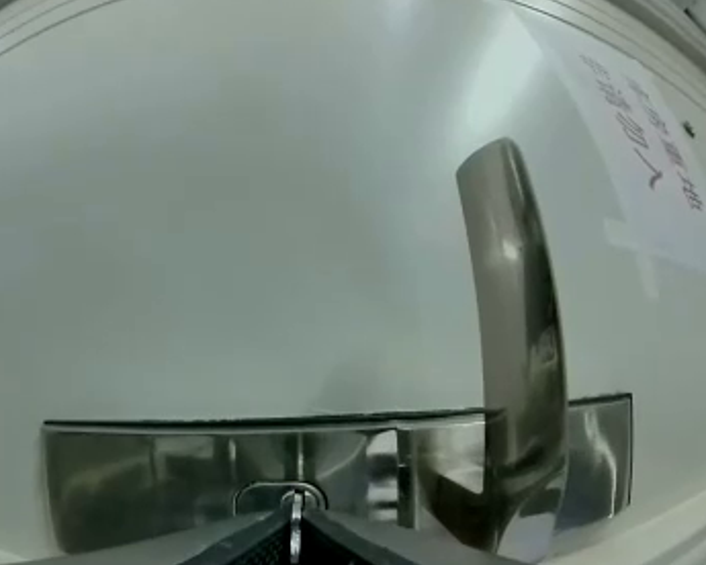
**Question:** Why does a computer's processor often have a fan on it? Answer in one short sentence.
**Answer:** The fan carries heat away so the processor doesn't overheat.

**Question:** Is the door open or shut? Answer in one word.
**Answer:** Shut

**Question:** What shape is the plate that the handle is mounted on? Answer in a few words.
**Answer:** A long, narrow rectangle

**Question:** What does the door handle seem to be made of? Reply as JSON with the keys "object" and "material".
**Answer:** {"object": "door handle", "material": "metal"}

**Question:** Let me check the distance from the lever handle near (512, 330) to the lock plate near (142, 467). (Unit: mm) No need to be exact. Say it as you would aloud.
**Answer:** one hundred forty-nine millimetres

